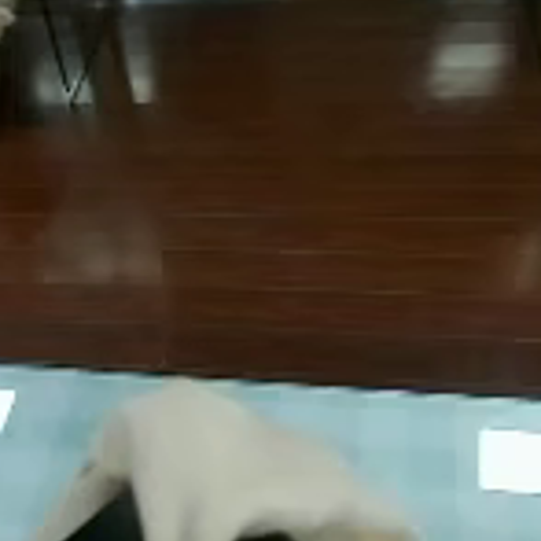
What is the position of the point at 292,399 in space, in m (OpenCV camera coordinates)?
(0.020, 0.114, 0.748)

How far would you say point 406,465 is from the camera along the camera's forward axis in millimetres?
691

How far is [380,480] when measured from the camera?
0.69m

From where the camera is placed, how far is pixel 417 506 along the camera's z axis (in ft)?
2.20

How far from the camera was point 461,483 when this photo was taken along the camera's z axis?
0.68 meters

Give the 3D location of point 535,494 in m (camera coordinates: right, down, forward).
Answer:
(0.203, 0.174, 0.671)

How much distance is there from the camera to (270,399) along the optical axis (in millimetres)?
748

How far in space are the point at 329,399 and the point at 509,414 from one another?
147 mm

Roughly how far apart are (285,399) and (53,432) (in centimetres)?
21.0

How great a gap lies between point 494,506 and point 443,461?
0.05 meters

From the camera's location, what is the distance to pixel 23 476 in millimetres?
706

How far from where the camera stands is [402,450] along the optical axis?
27.55 inches

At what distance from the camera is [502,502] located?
666 mm

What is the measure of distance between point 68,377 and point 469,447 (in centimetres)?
36.2

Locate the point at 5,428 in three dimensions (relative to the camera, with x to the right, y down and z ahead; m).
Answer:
(-0.241, 0.144, 0.742)

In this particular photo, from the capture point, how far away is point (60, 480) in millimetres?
702
